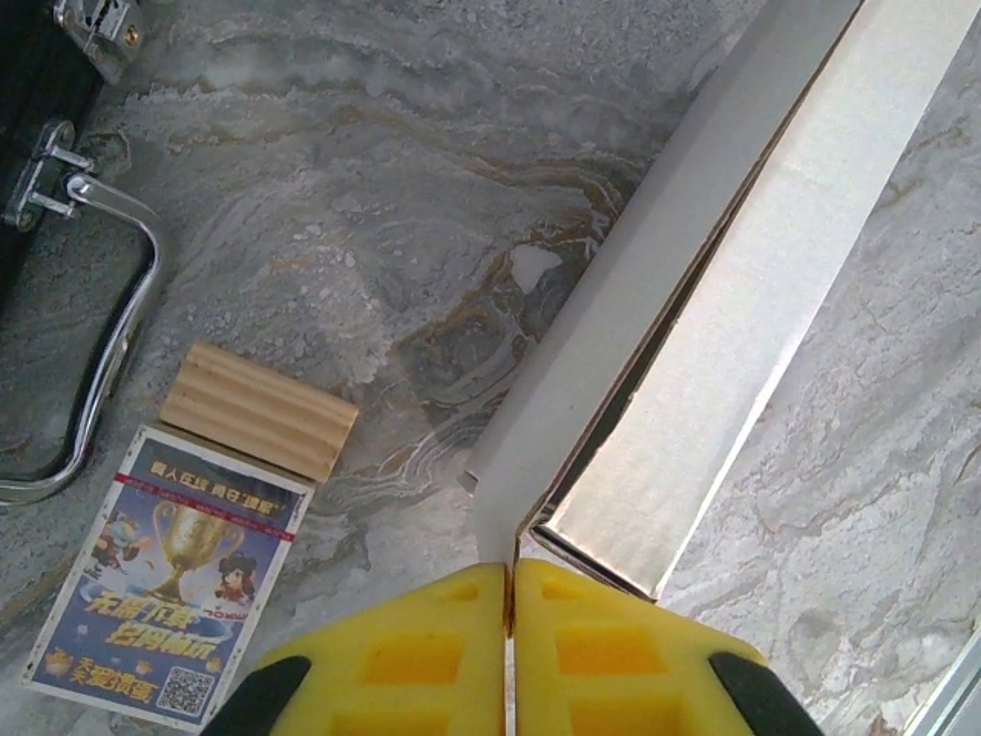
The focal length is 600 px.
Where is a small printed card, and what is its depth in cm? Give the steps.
Pixel: (161, 598)
Opposite edges: (83, 548), (254, 624)
Apparent size = sqrt((254 - 83)^2 + (624 - 548)^2) = 187 px
Real size ≈ 5.9 cm
Distance from the camera = focal length * real size / apparent size = 600 * 5.9 / 187 = 18.9 cm
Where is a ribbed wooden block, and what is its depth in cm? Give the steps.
Pixel: (226, 399)
Opposite edges: (177, 379), (342, 446)
Apparent size = sqrt((342 - 177)^2 + (446 - 379)^2) = 178 px
Real size ≈ 5.9 cm
Distance from the camera = focal length * real size / apparent size = 600 * 5.9 / 178 = 19.9 cm
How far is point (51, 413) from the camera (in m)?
0.202
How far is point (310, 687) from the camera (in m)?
0.058
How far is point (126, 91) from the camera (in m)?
0.209
